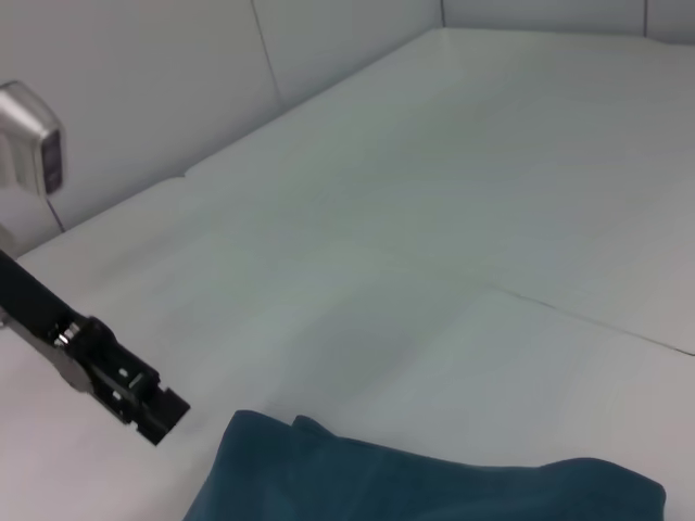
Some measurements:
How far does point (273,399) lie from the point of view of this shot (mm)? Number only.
526

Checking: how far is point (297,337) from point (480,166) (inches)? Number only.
12.8

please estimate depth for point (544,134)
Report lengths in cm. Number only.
80.4

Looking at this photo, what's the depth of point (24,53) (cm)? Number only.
79.5

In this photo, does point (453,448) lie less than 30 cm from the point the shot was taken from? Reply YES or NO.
NO

